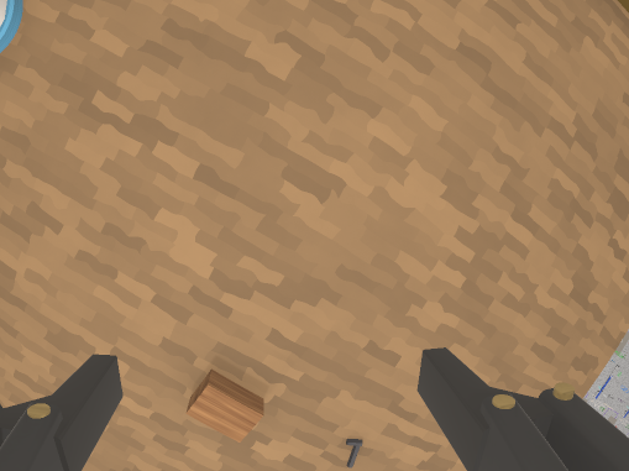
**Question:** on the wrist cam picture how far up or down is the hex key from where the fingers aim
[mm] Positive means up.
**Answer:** -249

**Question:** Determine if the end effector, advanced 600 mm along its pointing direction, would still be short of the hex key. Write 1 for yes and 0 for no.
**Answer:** 0

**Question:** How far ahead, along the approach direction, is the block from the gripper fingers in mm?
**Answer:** 245

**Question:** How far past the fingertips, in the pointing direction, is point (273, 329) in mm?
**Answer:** 273

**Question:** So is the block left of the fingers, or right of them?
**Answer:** left

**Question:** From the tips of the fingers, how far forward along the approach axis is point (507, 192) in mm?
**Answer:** 270

